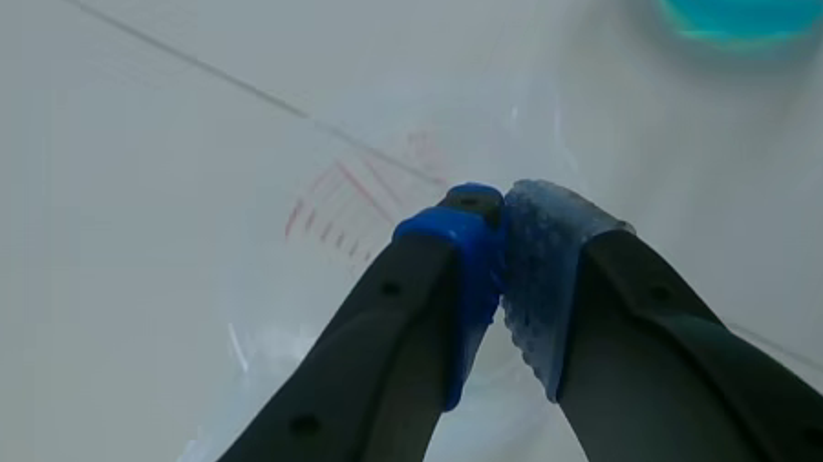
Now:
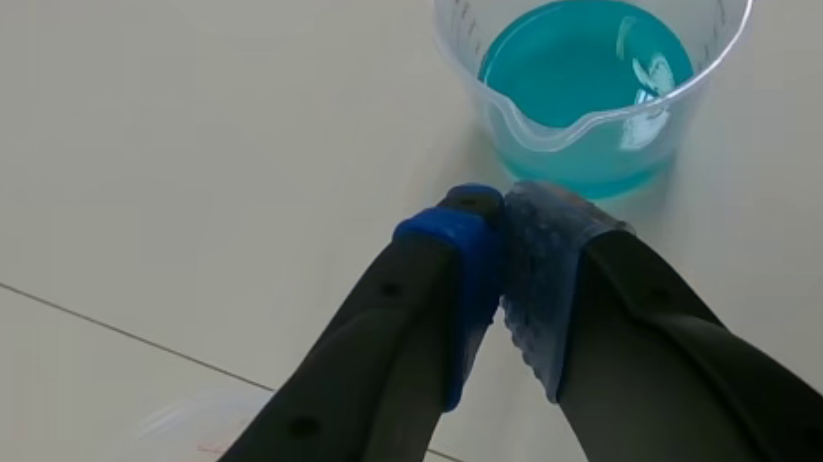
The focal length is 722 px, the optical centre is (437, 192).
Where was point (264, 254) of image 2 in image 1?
[409, 51]
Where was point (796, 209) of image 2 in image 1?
out of view
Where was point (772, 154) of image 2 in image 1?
out of view
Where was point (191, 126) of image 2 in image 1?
out of view
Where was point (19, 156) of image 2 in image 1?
out of view
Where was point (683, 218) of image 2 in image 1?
out of view
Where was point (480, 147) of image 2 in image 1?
out of view
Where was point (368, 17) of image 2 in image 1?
out of view
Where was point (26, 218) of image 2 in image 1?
out of view
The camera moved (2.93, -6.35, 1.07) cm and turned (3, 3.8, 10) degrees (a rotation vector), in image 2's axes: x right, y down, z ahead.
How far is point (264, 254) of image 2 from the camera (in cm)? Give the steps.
Match in image 1: (409, 51)
Lens distortion: small
Corrected for the turn = (409, 51) rotated by (-3, -3.8, -10) degrees = (341, 100)
Shift in y = 100 - 254 = -154 px
Pixels from centre = 100 - 192 = -92 px
Depth = (focal length * move down - pixels from centre * move ahead) / shift = (722 * (-6.35) - (-92) * 1.07) / (-154) = (-4584.7 - (-98.44)) / (-154) = -4486.26 / (-154) = 29.1 cm
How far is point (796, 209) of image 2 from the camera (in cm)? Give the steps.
Match in image 1: out of view, so can't triangulate
Estimated depth ~ 25.5 cm
